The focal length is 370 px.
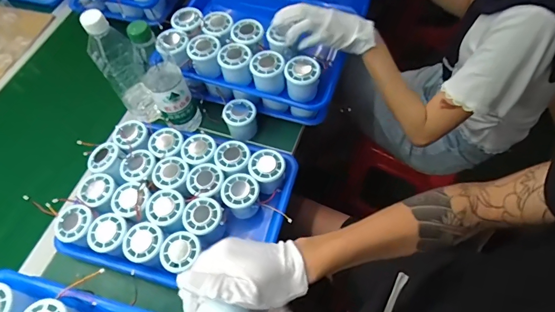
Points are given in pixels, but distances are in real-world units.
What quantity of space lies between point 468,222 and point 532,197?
77mm

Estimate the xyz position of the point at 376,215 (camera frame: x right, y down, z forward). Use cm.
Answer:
(11.0, 6.7, 41.2)

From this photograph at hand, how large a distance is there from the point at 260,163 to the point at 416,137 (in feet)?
0.934

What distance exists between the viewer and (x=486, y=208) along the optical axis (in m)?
0.396

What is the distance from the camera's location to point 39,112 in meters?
0.893

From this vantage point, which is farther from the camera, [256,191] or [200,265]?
[256,191]

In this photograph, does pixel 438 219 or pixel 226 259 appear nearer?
pixel 226 259

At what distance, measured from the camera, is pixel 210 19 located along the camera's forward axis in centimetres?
65.8

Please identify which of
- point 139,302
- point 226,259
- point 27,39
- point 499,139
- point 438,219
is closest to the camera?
point 226,259

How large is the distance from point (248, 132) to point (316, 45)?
193 mm

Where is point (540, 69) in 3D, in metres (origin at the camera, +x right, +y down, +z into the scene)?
(0.393, -0.130, 0.554)

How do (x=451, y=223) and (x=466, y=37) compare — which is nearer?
(x=451, y=223)

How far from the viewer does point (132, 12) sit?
2.689 ft

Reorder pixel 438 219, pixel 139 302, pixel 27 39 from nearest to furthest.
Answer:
pixel 438 219
pixel 139 302
pixel 27 39

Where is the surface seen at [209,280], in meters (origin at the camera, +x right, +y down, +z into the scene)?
(-0.060, 0.110, 0.327)

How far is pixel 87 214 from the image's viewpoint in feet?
1.825

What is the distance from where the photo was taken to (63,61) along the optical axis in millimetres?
897

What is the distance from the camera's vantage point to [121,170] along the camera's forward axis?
592mm

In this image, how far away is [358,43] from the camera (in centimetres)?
60.6

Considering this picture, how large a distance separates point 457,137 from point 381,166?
9.83 inches

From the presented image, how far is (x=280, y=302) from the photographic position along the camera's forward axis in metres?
0.342

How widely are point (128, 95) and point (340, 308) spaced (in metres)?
0.608

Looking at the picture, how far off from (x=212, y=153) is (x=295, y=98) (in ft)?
0.537
